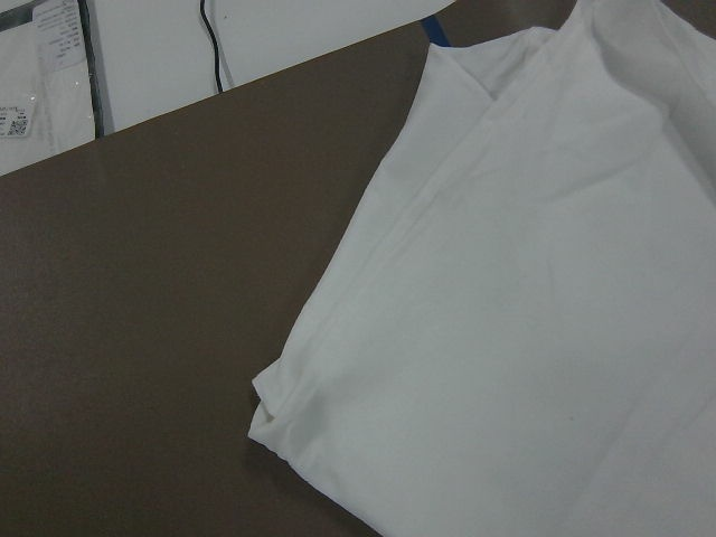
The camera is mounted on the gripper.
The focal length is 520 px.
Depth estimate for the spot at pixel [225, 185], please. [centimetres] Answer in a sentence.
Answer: The z-distance from the camera to the spot at pixel [225, 185] is 32.3 cm.
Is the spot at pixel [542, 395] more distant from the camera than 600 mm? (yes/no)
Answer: no
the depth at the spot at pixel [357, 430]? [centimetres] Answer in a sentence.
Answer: The range from the camera to the spot at pixel [357, 430] is 27.0 cm.
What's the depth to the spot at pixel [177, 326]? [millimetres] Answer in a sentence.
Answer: The spot at pixel [177, 326] lies at roughly 299 mm from the camera.
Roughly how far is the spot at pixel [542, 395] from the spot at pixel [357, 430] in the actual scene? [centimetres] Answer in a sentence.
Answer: A straight line from the spot at pixel [542, 395] to the spot at pixel [357, 430] would be 9.6 cm long.
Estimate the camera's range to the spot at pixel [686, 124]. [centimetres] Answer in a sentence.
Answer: The spot at pixel [686, 124] lies at roughly 29.7 cm from the camera.
